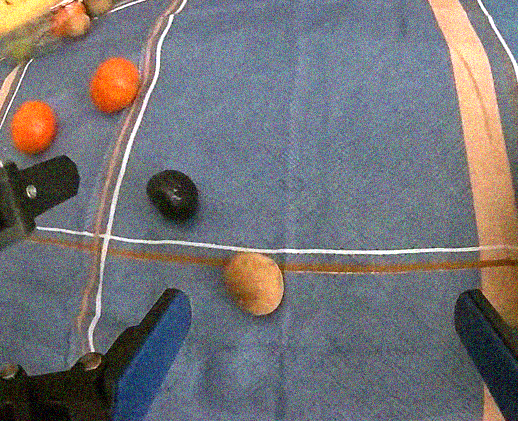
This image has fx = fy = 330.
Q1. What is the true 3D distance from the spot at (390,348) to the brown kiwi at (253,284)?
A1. about 0.064 m

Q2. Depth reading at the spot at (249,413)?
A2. about 0.124 m

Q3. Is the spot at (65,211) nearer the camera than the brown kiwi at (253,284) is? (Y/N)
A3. N

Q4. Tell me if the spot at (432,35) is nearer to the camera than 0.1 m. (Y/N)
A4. N

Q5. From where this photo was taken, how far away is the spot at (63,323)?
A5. about 0.157 m

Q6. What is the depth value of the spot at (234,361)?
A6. about 0.133 m

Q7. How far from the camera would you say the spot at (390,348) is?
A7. about 0.120 m

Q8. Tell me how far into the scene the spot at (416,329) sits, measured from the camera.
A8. about 0.120 m

